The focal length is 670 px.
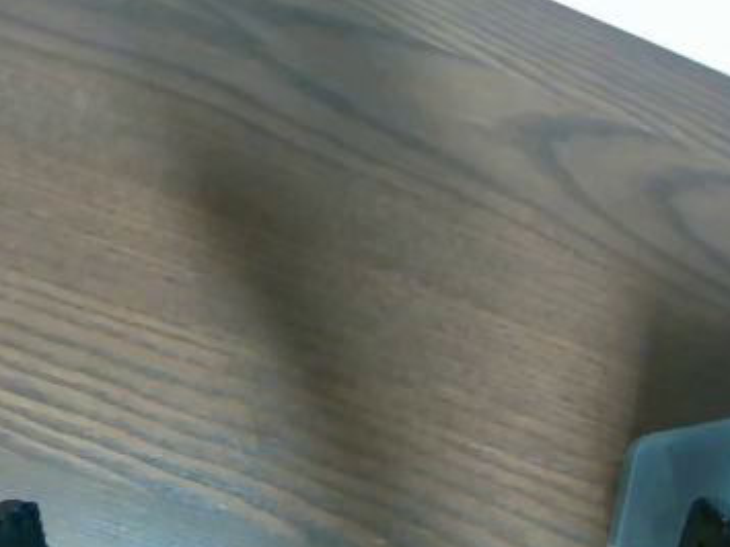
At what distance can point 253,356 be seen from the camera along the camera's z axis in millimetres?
339

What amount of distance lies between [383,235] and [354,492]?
13.8 cm

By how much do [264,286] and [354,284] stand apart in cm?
4.9

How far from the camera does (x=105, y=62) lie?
0.36m

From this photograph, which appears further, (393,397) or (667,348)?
(667,348)

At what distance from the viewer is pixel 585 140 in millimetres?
416

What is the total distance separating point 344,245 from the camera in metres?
0.36

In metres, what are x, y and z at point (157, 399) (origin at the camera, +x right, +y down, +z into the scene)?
(-0.102, 0.062, 0.324)

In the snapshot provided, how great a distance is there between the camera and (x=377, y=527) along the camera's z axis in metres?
0.33

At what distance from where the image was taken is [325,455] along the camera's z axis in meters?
0.34

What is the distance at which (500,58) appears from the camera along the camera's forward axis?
16.43 inches

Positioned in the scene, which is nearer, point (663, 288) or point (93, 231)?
point (93, 231)

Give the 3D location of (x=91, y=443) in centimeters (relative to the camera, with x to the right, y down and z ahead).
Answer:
(-13.1, 8.1, 31.2)

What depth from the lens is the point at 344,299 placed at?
0.36 meters

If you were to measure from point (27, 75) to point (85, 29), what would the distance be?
1.58 inches

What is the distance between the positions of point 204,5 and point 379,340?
21.4cm

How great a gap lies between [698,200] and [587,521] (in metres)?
0.21

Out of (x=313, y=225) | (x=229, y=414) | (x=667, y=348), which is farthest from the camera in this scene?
(x=667, y=348)

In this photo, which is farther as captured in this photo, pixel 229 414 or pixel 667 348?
pixel 667 348

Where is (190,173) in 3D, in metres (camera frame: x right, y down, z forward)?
(-0.093, -0.053, 0.356)

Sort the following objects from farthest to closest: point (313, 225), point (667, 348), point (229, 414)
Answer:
point (667, 348), point (313, 225), point (229, 414)

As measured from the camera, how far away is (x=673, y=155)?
428mm

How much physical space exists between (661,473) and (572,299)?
0.10 meters
